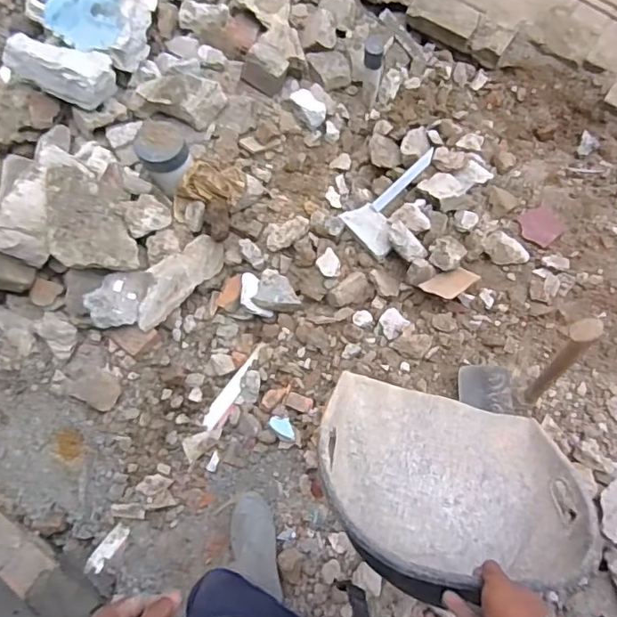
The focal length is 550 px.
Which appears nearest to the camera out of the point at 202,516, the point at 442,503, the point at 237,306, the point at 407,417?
the point at 442,503

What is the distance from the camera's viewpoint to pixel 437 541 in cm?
76.7

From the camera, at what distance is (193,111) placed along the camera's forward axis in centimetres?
154.9

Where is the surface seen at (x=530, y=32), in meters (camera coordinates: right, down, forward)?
(0.678, -0.841, 1.622)

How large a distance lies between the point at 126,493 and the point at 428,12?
1.604 meters

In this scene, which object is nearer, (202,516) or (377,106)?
(202,516)

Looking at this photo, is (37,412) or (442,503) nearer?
(442,503)

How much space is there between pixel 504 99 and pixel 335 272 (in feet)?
2.640

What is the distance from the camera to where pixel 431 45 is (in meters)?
1.725

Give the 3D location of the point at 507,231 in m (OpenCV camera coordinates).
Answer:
(0.559, -0.215, 1.492)

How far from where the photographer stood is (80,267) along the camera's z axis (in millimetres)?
1348

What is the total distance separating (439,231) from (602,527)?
2.779 feet

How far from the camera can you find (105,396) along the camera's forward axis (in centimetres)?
141.3

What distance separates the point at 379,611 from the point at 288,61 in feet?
4.759

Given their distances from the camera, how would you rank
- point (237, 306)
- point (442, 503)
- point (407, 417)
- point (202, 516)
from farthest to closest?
point (237, 306) > point (202, 516) > point (407, 417) > point (442, 503)

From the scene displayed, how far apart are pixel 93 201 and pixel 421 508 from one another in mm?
1076

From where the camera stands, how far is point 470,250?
1.478 metres

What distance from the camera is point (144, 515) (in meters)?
1.382

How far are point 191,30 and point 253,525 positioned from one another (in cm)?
139.9

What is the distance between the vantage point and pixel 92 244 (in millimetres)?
1364

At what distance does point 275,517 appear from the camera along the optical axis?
4.408ft

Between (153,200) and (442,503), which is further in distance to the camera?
(153,200)

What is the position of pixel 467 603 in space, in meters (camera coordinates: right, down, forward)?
(0.174, 0.321, 0.579)
